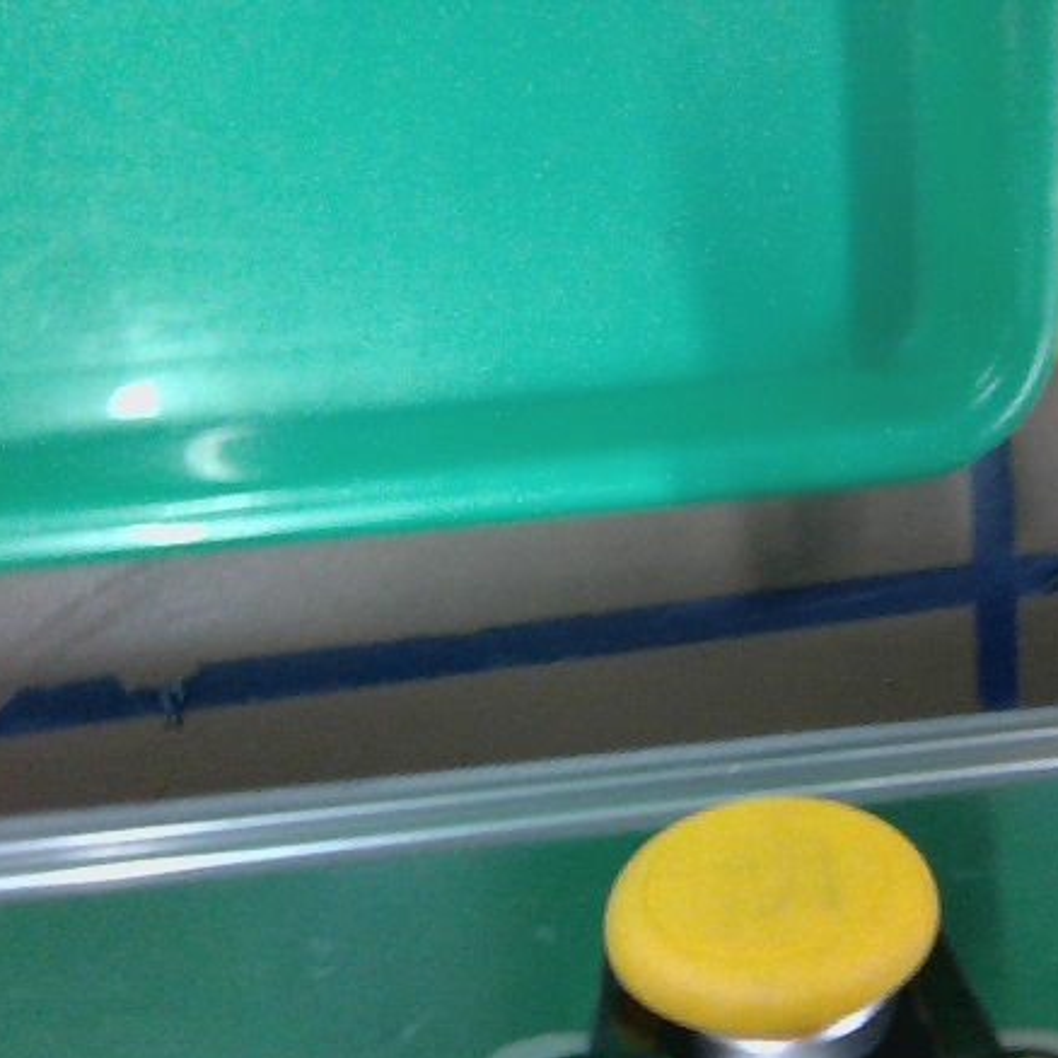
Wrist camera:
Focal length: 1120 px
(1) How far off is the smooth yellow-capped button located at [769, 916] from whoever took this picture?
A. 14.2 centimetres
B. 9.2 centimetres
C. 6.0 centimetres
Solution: A
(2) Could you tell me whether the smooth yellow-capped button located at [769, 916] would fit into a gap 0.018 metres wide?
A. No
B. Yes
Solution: A
